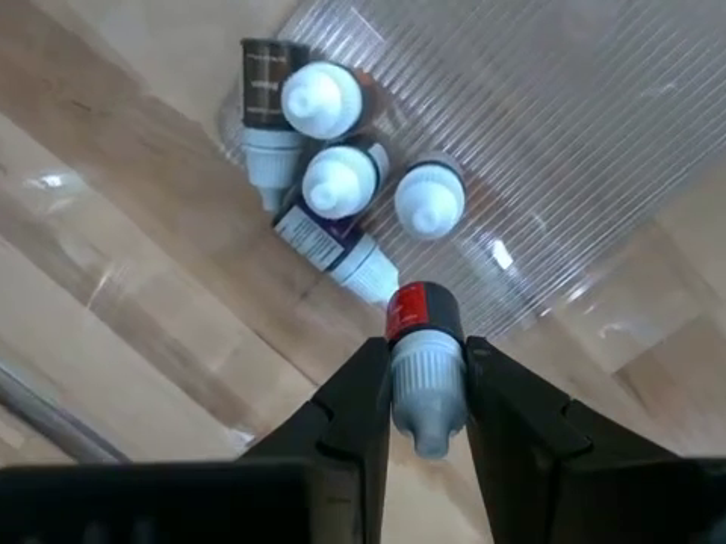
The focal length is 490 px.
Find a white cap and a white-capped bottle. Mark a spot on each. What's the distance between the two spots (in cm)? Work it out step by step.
White cap: pixel (322, 97), depth ~ 11.8 cm
White-capped bottle: pixel (330, 241), depth ~ 14.8 cm
Offset across the image ~ 3.3 cm
Depth offset = 14.8 - 11.8 = 3.0 cm
Distance = sqrt(offset across the image**2 + depth offset**2) = sqrt(3.3**2 + 3.0**2) = 4.5 cm
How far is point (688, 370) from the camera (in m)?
0.172
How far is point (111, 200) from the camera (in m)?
0.175
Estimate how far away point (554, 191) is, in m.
0.157
